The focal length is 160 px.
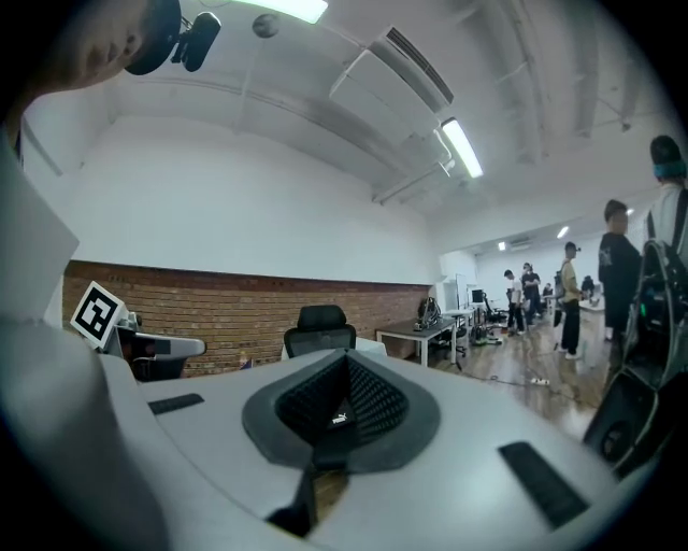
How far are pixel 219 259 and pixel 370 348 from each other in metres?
1.490

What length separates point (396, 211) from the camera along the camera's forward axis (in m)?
2.740

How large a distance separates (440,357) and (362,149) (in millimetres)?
3439

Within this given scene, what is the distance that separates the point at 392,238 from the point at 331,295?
1415mm

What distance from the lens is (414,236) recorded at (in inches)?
117.28

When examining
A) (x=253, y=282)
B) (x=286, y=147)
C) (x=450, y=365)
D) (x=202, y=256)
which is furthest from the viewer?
(x=450, y=365)

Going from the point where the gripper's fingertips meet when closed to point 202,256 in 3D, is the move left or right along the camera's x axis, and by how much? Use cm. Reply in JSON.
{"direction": "left", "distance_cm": 113.0}

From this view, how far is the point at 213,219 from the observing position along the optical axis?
1.132 m

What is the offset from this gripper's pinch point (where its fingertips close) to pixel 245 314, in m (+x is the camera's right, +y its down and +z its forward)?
(-0.878, 0.319, 1.202)

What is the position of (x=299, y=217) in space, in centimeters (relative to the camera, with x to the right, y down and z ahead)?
(-46.8, -58.2, 162.1)

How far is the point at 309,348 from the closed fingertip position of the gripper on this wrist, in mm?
1017

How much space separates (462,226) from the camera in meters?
2.744

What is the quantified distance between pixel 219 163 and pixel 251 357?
187.8cm

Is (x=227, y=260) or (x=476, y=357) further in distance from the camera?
(x=476, y=357)

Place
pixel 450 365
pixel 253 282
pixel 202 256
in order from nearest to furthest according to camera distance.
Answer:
pixel 202 256 < pixel 253 282 < pixel 450 365

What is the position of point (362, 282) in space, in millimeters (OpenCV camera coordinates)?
(252, 122, 2167)

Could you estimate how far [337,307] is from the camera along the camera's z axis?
1.151 metres

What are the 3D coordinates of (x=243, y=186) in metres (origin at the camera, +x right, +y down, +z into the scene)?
(-0.963, -0.831, 1.304)

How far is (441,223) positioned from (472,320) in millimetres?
2286

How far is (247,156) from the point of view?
1341 millimetres

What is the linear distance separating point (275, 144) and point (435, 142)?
1.792m

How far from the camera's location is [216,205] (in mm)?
1152

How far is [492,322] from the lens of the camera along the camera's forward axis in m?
3.215

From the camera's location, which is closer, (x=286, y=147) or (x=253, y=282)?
(x=253, y=282)

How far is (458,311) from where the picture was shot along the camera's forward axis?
3024mm

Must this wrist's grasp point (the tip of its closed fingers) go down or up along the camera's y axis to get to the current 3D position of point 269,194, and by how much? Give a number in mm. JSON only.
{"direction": "up", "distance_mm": 846}
